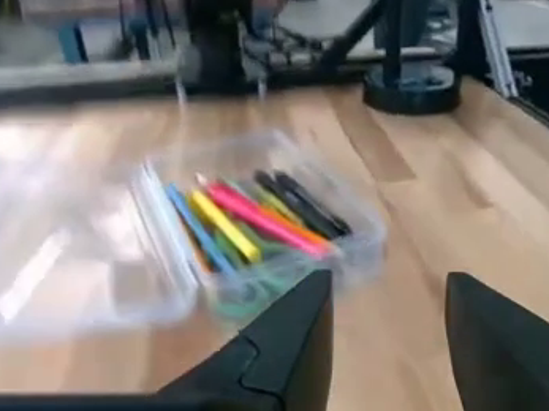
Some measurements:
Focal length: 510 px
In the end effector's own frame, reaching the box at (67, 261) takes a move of 21.7 cm to the left, 10.6 cm down and 23.8 cm forward.
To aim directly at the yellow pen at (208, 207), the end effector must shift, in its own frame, down.
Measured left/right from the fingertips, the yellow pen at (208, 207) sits 12.6 cm to the left.
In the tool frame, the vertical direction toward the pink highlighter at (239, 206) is down.
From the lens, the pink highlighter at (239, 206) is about 41.0 cm away.
